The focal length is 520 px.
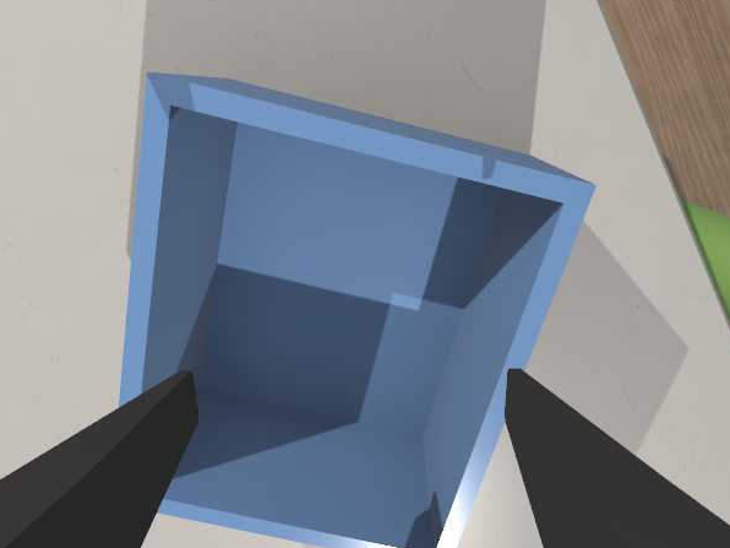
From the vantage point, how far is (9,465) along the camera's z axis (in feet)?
1.02

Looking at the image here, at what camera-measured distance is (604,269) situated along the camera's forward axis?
0.25 m

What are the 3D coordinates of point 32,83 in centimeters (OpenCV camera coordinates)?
(-15.0, -8.6, 23.8)

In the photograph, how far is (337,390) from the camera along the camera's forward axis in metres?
0.28

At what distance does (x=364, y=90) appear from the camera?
232mm

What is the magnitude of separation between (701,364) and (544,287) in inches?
6.17

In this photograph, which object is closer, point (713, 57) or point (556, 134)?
point (556, 134)

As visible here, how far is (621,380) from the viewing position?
27.4 cm

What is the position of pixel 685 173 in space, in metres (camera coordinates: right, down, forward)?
(0.526, -0.165, 0.844)

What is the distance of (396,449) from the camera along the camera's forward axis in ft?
0.89

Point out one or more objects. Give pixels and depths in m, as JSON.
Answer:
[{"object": "bin", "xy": [336, 310], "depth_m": 0.265}]

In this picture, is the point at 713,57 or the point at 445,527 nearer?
the point at 445,527

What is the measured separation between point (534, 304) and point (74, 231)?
0.22 meters

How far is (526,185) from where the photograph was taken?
6.37 inches

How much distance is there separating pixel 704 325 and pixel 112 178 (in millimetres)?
302

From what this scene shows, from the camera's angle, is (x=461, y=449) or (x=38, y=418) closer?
(x=461, y=449)

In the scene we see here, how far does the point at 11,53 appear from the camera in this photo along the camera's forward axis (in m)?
0.23

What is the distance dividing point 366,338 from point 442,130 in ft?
0.36
